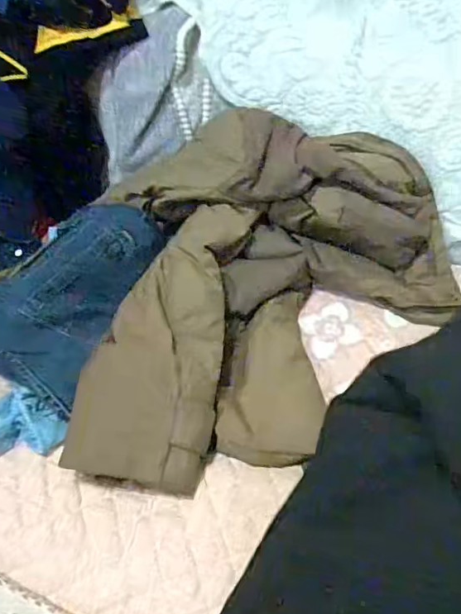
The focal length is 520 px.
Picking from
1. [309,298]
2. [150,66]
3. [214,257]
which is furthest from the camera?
[150,66]

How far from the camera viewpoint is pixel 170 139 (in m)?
0.83

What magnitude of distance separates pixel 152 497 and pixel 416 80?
583mm

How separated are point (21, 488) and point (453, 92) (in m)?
0.67

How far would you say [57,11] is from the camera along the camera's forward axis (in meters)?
0.78

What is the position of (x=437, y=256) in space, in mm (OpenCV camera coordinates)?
(279, -68, 683)

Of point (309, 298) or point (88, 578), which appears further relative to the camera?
point (309, 298)

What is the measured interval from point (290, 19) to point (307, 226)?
0.29 m

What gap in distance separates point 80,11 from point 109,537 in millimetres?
740

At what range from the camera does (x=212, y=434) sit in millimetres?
524

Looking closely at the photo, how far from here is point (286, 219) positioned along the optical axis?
0.68m

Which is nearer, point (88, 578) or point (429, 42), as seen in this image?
point (88, 578)

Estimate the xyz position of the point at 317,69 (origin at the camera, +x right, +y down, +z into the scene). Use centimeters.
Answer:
(11.8, -32.4, 69.1)

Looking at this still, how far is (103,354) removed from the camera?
1.766 feet

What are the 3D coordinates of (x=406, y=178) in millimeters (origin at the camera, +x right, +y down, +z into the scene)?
(224, -164, 644)

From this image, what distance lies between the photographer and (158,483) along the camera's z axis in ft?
1.60

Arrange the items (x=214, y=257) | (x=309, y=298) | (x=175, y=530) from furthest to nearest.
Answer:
(x=309, y=298)
(x=214, y=257)
(x=175, y=530)

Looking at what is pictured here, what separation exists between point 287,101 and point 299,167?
0.420 ft

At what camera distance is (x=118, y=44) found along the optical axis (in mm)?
831

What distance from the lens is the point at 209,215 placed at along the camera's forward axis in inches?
25.61

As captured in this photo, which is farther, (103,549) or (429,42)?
(429,42)

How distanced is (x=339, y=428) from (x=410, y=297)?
27.0cm

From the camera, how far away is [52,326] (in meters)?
0.58
